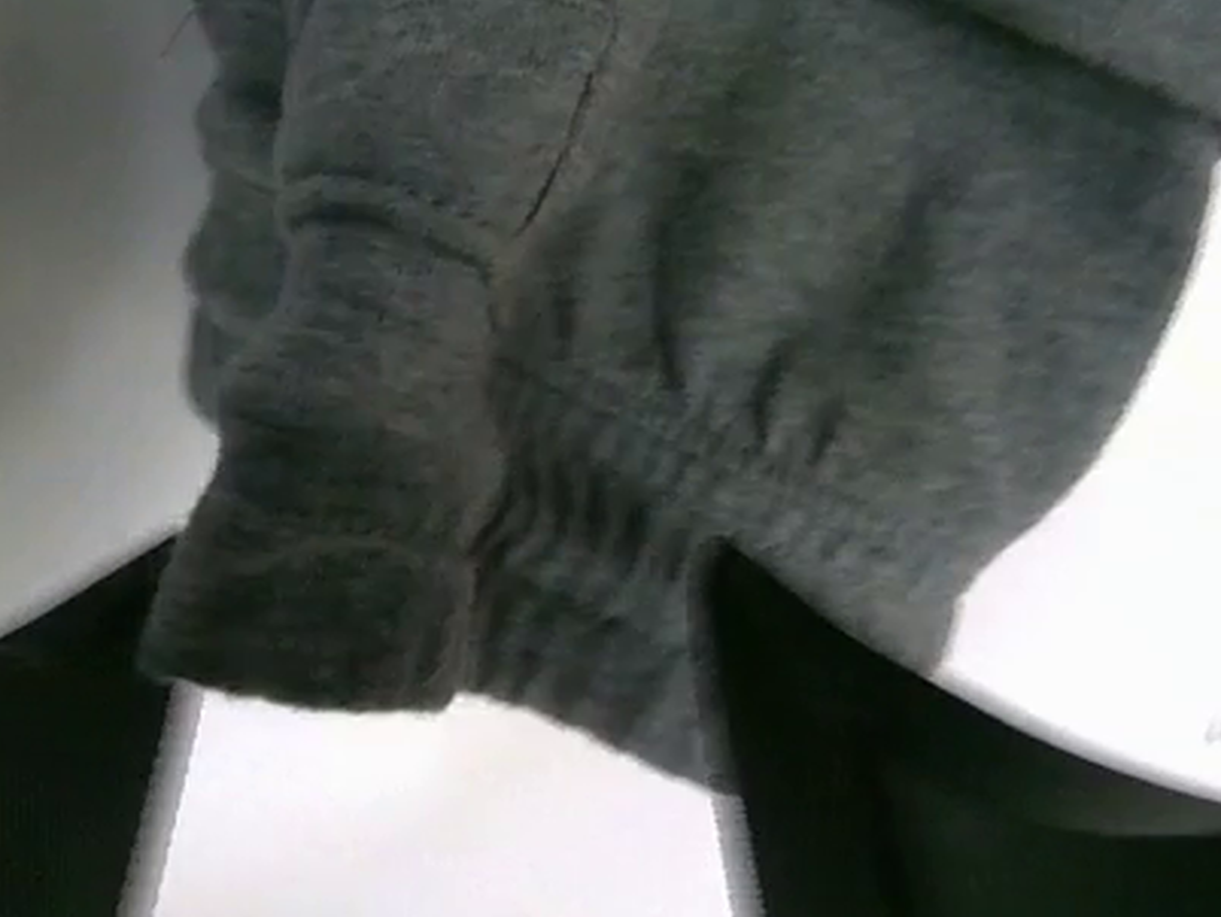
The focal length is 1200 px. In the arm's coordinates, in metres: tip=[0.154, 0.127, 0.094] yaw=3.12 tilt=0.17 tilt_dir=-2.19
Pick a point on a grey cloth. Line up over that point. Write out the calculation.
Grey cloth: pixel (742, 74)
Going straight down, the gripper lands at: (417, 180)
Error right in the picture ≈ 0.044 m
Error up in the picture ≈ 0.040 m
Picture right, in the arm's axes = (cos(yaw), sin(yaw)) = (cos(3.12), sin(3.12)) = (-1.000, 0.022)
Picture up, in the arm's axes = (-sin(yaw), cos(yaw)) = (-0.022, -1.000)
Move = error right * picture right + error up * picture up = 0.044 * (-1.000, 0.022) + 0.040 * (-0.022, -1.000) = (-0.045, -0.039) m
Goal = tip + move = (0.154, 0.127) + (-0.045, -0.039) = (0.109, 0.088) m
Length of the move = sqrt((-0.045)^2 + (-0.039)^2) = 0.060 m
Lined up before the move (within 0.02 m)? 0.060 >= 0.02, so no
